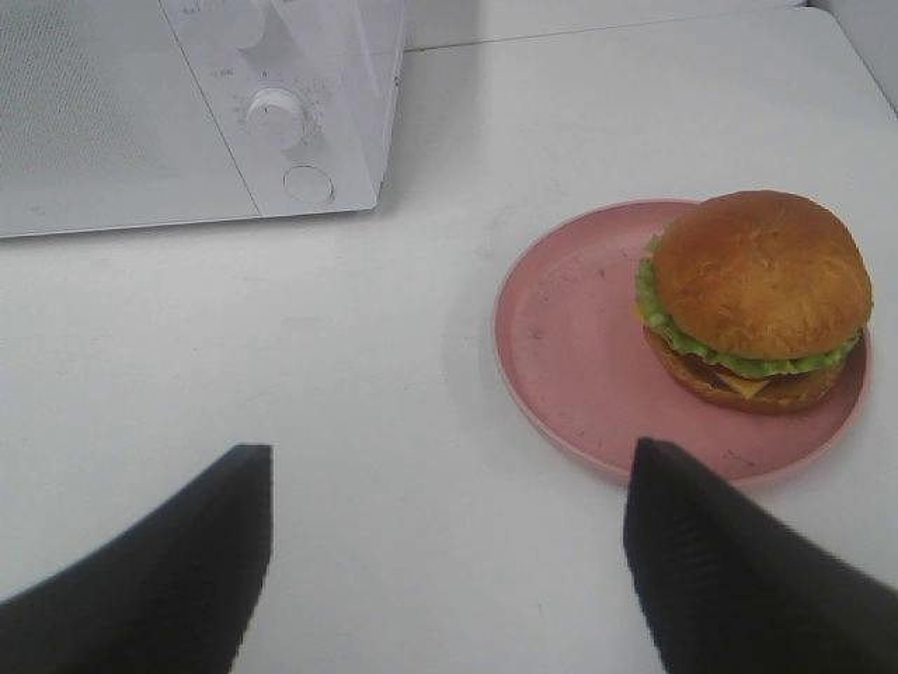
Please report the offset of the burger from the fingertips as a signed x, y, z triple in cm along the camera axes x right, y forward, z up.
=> 14.5, 21.4, 3.9
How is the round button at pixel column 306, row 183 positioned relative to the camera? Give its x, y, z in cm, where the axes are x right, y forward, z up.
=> -10.4, 51.0, 9.3
